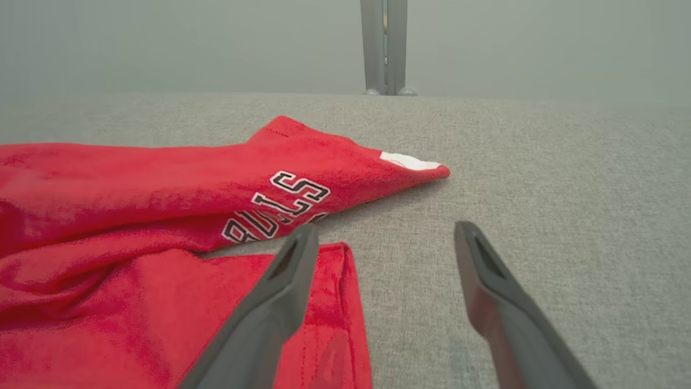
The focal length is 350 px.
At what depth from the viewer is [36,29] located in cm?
68.2

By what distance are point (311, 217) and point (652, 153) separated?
0.805ft

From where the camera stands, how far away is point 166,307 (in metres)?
0.14

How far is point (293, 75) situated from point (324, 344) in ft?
1.97

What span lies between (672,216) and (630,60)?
20.43 inches

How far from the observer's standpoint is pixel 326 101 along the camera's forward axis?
1.091 ft

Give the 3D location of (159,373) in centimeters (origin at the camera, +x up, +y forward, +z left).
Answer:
(-6.5, 12.6, 6.7)

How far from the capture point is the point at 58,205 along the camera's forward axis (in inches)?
6.18

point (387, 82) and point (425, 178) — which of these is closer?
point (425, 178)

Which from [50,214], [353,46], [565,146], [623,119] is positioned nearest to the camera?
[50,214]

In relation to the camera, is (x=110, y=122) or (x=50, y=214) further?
(x=110, y=122)

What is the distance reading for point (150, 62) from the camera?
0.69 m

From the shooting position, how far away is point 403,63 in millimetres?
617

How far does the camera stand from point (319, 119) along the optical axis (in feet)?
0.98

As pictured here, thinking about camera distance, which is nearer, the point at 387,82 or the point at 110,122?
the point at 110,122

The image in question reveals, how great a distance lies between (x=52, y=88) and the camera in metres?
0.76

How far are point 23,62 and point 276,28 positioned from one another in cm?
54.6

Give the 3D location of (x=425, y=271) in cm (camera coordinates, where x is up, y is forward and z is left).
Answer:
(-3.7, 16.4, -3.8)

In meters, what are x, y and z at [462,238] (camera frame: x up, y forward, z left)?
(-0.012, 0.096, -0.033)

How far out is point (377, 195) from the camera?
0.19 metres

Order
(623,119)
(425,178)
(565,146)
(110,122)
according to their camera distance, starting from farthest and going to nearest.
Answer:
(110,122) > (623,119) > (565,146) > (425,178)

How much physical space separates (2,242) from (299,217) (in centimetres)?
12.8

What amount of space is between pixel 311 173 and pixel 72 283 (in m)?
0.11
